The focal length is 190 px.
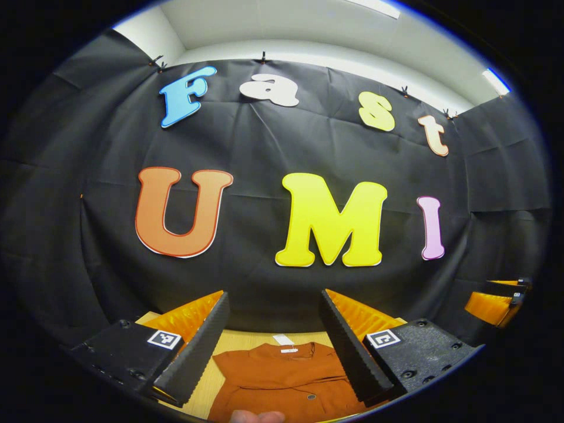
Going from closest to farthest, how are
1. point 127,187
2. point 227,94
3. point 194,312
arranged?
1. point 194,312
2. point 127,187
3. point 227,94

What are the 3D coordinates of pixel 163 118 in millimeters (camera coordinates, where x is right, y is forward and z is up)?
(-454, 535, 411)

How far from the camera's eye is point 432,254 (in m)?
0.576

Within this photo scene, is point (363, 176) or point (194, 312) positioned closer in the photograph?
point (194, 312)

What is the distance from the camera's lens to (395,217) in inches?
22.64

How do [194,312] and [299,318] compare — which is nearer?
[194,312]

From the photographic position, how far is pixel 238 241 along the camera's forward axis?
518 mm

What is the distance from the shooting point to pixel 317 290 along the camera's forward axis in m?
0.523

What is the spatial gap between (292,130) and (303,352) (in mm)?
841

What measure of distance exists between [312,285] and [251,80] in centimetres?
89.4

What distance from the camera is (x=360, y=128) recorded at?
60.3 cm

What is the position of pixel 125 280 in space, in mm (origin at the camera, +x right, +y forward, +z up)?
(-579, 466, -287)

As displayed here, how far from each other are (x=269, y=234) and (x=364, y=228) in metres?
0.301

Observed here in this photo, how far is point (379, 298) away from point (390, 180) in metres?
0.494

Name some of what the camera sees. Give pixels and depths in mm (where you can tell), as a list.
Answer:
- rust-orange buttoned garment [285,376]
- wooden table [247,339]: 510 mm

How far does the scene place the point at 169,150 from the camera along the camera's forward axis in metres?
0.529

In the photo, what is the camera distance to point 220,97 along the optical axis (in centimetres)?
56.3

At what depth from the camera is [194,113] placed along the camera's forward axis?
21.57 inches
